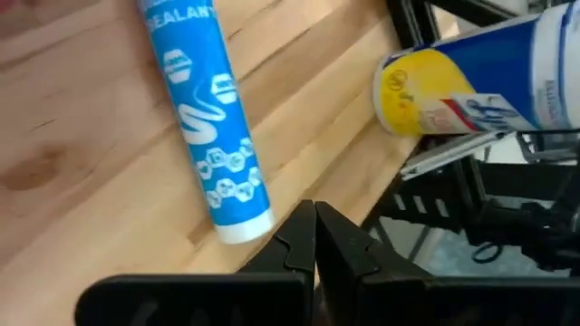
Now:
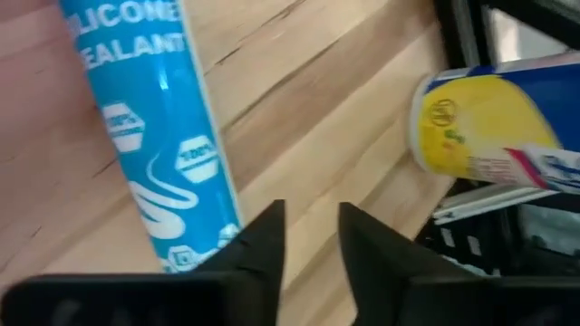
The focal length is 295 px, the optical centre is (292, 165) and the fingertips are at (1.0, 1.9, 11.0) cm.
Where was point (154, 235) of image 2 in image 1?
[193, 143]
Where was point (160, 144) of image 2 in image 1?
[201, 76]
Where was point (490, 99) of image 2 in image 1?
[429, 65]
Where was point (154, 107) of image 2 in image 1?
[198, 52]
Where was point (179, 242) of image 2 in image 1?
[212, 146]
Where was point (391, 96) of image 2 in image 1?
[358, 72]
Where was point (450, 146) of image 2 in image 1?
[404, 105]
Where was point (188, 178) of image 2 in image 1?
[220, 100]
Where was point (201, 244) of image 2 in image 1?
[227, 147]
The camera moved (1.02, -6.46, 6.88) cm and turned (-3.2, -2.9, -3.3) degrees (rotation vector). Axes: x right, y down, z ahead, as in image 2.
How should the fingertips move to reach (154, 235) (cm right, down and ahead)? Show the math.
Same point in image 1: (193, 143)
Lens distortion: small
Without the rotation = (193, 143) rotated by (3.2, 2.9, 3.3) degrees = (211, 122)
Disparity in y = 122 - 235 = -113 px
Pixels from centre = 122 - 165 = -43 px
Depth = (focal length * move down - pixels from centre * move ahead) / disparity = (295 * (-6.46) - (-43) * 6.88) / (-113) = (-1905.7 - (-295.84)) / (-113) = -1609.86 / (-113) = 14.2 cm
Right of the camera = (x - centre x) * depth / focal length = (154 - 292) * 14.2 / 295 = -6.6 cm
Down from the camera = (y - centre y) * depth / focal length = (235 - 165) * 14.2 / 295 = 3.4 cm
Offset = (right, down, depth) - fingertips = (-6.6, 3.4, 14.2) - (1.0, 1.9, 11.0) = (-7.6, 1.5, 3.2) cm
Would closing now pinch that exact spot? no
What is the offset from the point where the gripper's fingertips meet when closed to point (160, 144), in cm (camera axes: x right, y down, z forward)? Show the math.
Same point in image 1: (201, 76)
Lens distortion: small
Without the rotation = (201, 76) rotated by (3.2, 2.9, 3.3) degrees = (221, 54)
Disparity in y = 54 - 144 = -90 px
Pixels from centre = 54 - 165 = -111 px
Depth = (focal length * move down - pixels from centre * move ahead) / disparity = (295 * (-6.46) - (-111) * 6.88) / (-90) = (-1905.7 - (-763.68)) / (-90) = -1142.02 / (-90) = 12.7 cm
Right of the camera = (x - centre x) * depth / focal length = (160 - 292) * 12.7 / 295 = -5.7 cm
Down from the camera = (y - centre y) * depth / focal length = (144 - 165) * 12.7 / 295 = -0.9 cm
Offset = (right, down, depth) - fingertips = (-5.7, -0.9, 12.7) - (1.0, 1.9, 11.0) = (-6.7, -2.8, 1.7) cm
Would closing now pinch that exact spot? no
